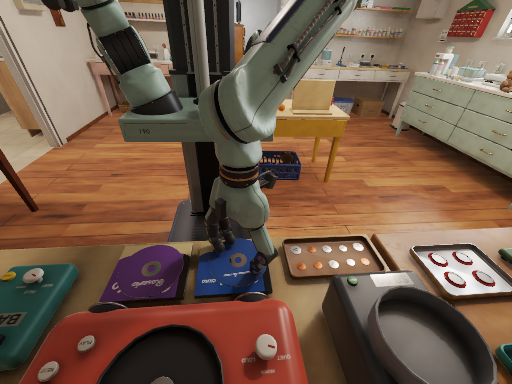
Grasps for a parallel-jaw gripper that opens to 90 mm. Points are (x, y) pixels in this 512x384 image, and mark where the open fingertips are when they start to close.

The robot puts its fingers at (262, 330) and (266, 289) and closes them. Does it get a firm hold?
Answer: No

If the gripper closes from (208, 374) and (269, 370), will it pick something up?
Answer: No

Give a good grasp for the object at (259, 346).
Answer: [[246, 345], [284, 357]]

